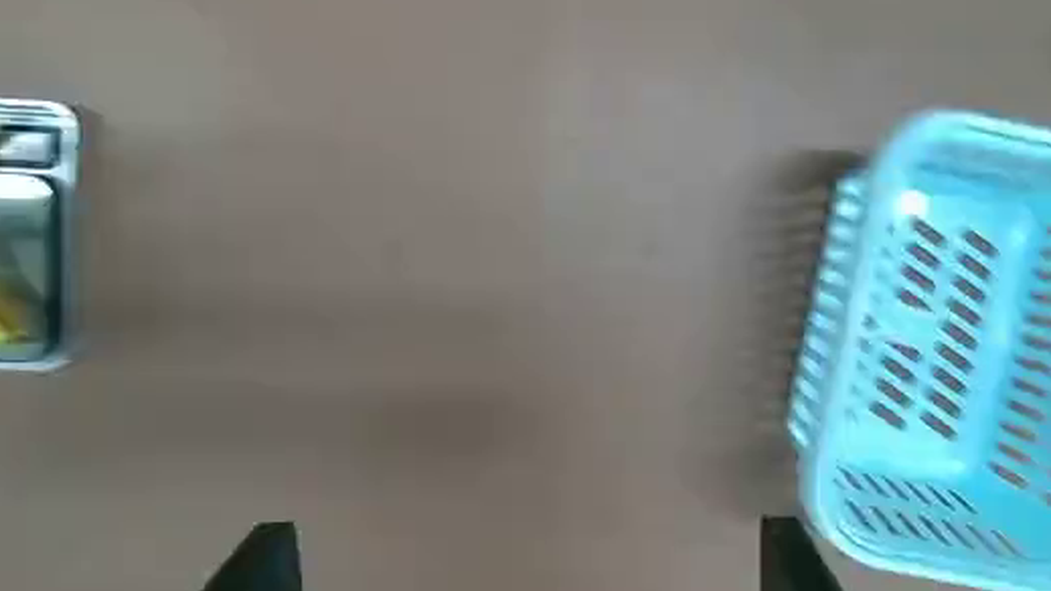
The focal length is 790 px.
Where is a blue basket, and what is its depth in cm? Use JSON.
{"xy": [1011, 282], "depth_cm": 60.0}
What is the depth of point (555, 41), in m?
0.602
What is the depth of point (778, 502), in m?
0.614
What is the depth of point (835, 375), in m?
0.476
